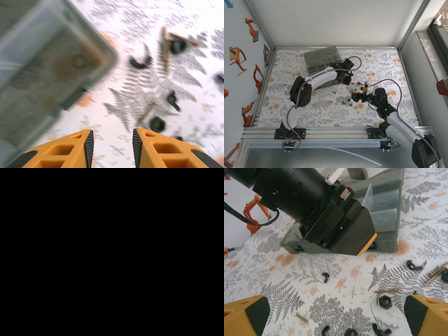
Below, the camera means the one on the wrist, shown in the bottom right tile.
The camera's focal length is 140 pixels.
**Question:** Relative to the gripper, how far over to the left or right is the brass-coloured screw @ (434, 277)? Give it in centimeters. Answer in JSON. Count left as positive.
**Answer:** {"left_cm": -14.7}

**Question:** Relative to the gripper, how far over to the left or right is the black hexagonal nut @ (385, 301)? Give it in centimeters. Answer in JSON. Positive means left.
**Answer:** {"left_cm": -7.6}

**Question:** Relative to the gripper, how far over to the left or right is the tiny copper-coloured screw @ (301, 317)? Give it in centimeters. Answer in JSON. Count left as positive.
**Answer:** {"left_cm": 6.5}

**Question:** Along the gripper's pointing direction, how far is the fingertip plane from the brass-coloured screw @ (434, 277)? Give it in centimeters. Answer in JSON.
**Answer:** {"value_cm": 9.9}

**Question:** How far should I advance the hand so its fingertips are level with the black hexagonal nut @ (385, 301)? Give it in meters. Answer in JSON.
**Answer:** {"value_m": 0.089}

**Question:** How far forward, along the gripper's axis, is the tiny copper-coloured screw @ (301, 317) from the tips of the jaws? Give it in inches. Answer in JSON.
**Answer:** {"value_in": 4.2}

